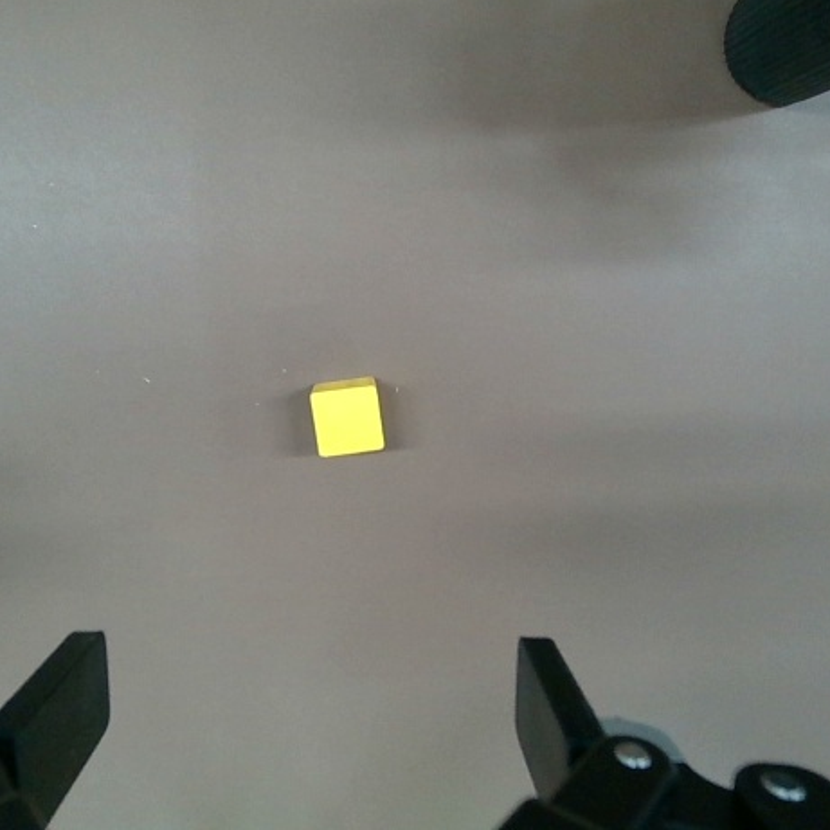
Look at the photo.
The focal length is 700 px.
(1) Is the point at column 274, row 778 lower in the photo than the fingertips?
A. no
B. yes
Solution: B
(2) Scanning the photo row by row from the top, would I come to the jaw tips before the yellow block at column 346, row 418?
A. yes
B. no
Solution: B
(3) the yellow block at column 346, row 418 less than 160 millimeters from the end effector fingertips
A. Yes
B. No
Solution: B
